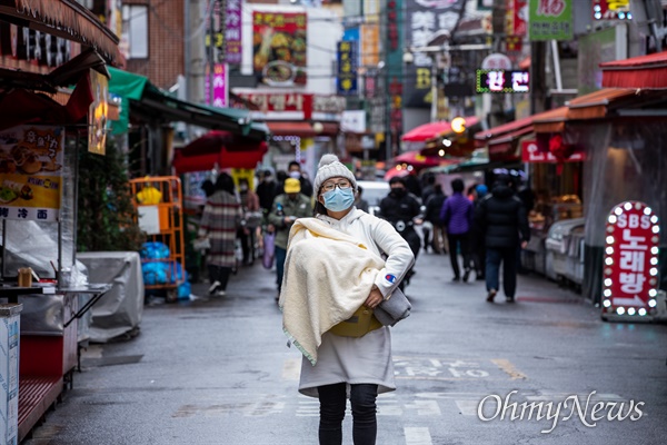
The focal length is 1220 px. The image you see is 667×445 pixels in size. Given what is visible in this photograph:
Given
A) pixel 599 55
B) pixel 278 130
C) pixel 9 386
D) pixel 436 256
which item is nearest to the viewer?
pixel 9 386

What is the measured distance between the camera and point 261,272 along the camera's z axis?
24703 mm

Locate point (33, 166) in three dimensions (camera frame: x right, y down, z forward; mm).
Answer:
(-2372, -445, 9695)

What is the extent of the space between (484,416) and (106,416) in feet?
9.25

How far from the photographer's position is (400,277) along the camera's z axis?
6539mm

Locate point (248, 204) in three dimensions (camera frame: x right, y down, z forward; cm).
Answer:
(-184, -40, 2645)

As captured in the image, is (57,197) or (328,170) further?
(57,197)

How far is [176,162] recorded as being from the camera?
24.6m

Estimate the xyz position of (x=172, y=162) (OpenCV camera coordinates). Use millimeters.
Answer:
(-3352, -1241, 25547)

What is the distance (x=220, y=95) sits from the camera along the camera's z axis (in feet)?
110

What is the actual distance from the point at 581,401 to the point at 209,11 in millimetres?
26631

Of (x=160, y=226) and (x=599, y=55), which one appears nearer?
(x=160, y=226)

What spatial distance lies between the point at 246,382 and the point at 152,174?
48.4ft

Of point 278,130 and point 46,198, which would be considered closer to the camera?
point 46,198

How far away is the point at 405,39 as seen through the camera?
72.1 meters

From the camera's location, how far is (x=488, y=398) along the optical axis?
9688mm

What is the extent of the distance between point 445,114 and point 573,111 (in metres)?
48.6

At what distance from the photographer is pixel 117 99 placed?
15.6 meters

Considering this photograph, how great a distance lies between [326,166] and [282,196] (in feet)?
34.7

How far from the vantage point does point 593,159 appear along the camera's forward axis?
729 inches

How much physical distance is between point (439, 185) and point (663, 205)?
14.9m

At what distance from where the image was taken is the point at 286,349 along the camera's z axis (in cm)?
1272

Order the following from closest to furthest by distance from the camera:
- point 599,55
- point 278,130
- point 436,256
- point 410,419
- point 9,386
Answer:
point 9,386 < point 410,419 < point 599,55 < point 436,256 < point 278,130
